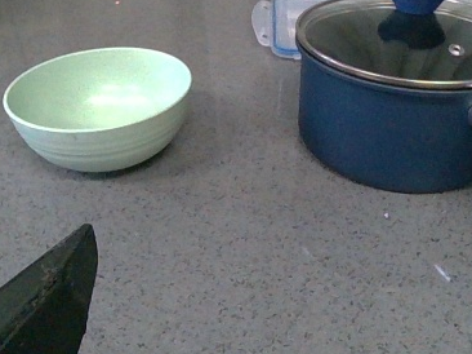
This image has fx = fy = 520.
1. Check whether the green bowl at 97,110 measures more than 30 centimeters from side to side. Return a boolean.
False
